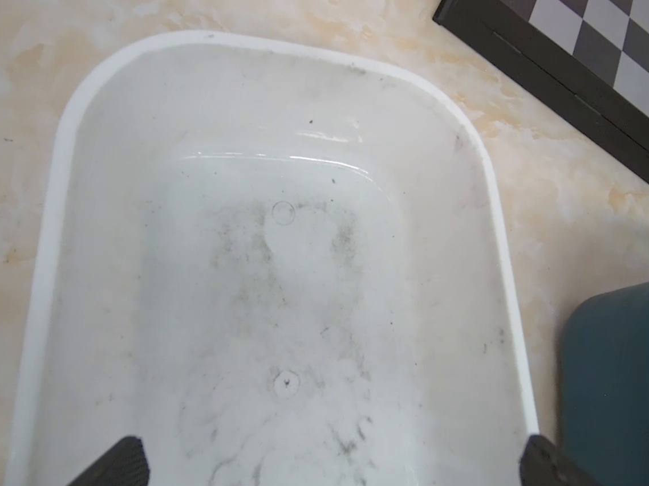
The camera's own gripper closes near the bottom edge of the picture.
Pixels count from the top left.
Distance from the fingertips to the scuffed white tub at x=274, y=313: ninety-eight millimetres.
